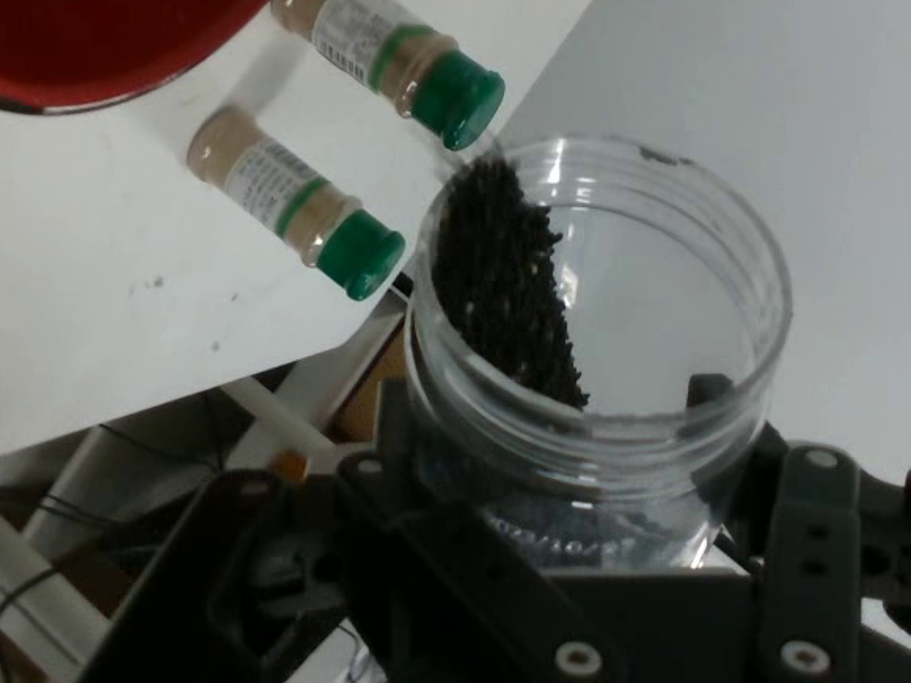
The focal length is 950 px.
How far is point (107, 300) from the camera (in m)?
0.455
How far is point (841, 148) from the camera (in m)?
0.885
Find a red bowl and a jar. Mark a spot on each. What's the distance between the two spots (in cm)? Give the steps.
Red bowl: at (29, 19), depth ≈ 24.1 cm
Jar: at (354, 24), depth ≈ 38.5 cm
Offset in the image plane ≈ 8.4 cm
Depth offset = 38.5 - 24.1 = 14.4 cm
Distance = sqrt(offset in the image plane^2 + depth offset^2) = sqrt(8.4^2 + 14.4^2) = 16.7 cm
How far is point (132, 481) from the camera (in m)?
1.576
